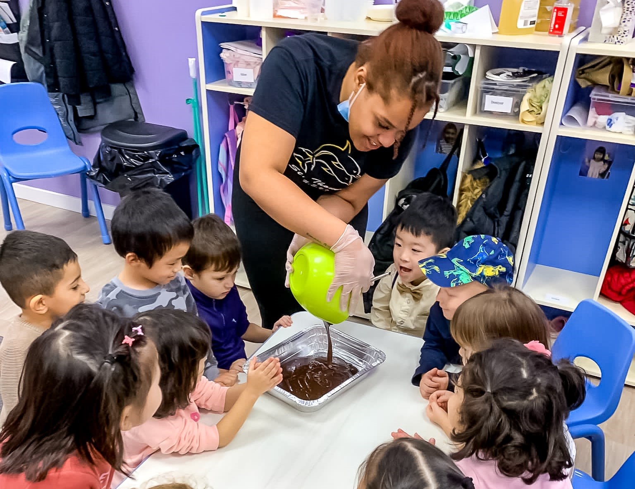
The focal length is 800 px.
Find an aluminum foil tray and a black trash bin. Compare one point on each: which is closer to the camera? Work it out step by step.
Aluminum foil tray: pixel (320, 347), depth ≈ 190.1 cm
Black trash bin: pixel (145, 160), depth ≈ 319.7 cm
Depths: 190.1 < 319.7
Answer: aluminum foil tray
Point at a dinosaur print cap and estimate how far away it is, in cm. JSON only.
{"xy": [471, 263], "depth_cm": 190.4}
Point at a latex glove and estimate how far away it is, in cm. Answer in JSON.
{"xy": [351, 269], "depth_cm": 168.4}
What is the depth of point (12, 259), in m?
1.882
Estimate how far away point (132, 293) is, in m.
1.874
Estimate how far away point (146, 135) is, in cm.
325.6
